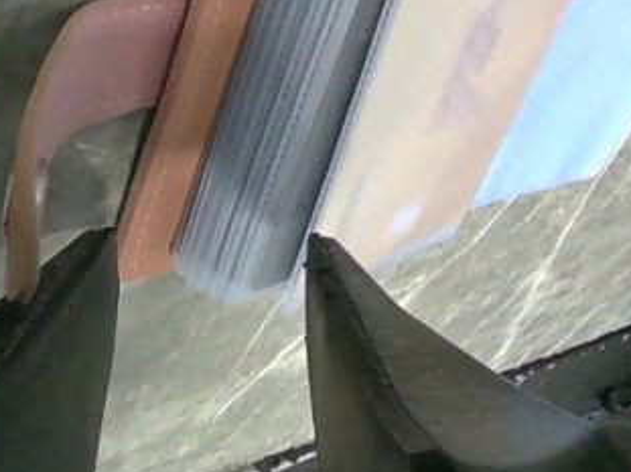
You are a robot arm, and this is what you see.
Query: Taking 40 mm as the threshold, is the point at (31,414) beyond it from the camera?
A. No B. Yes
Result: B. Yes
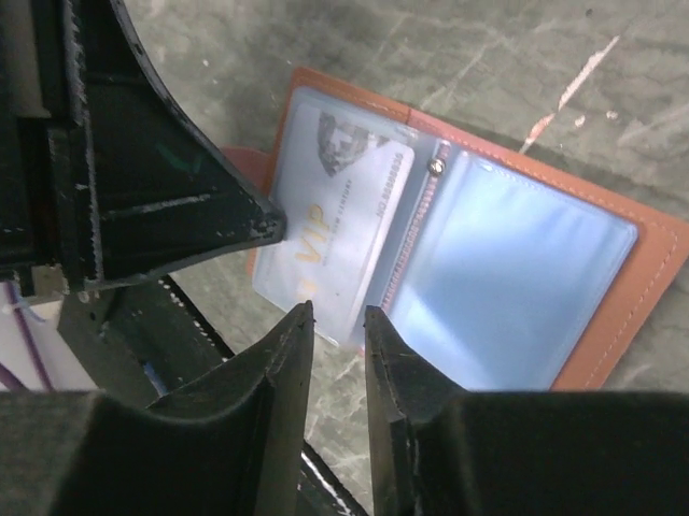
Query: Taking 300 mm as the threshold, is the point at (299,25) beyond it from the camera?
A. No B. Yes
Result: A. No
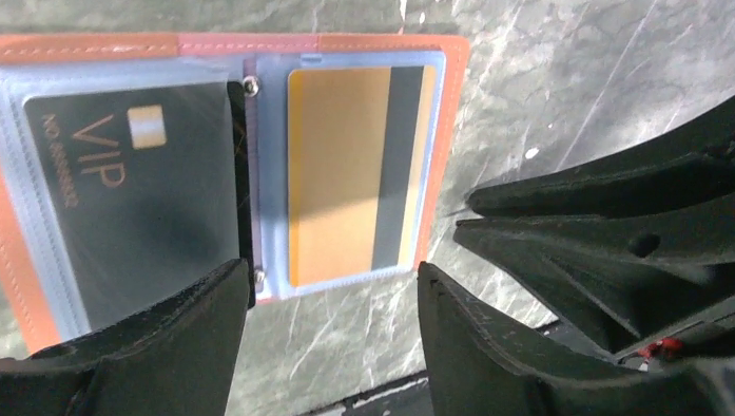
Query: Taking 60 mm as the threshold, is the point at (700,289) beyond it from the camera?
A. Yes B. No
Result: A. Yes
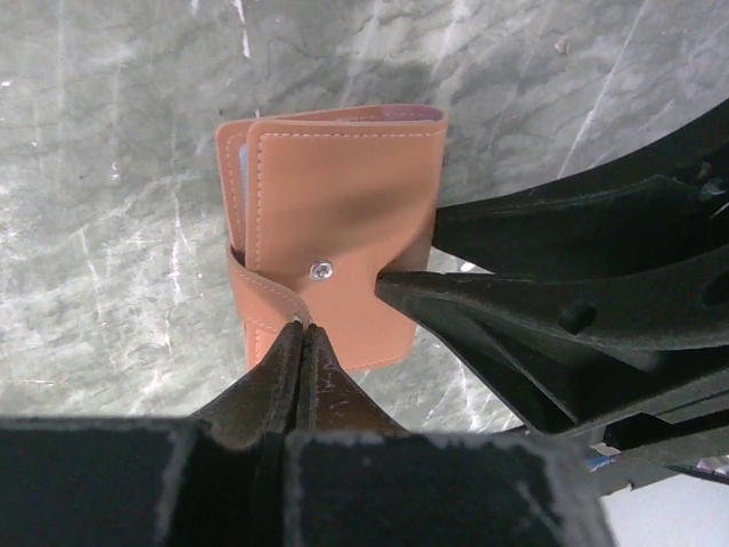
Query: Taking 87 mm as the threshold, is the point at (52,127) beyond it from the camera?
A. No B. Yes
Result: B. Yes
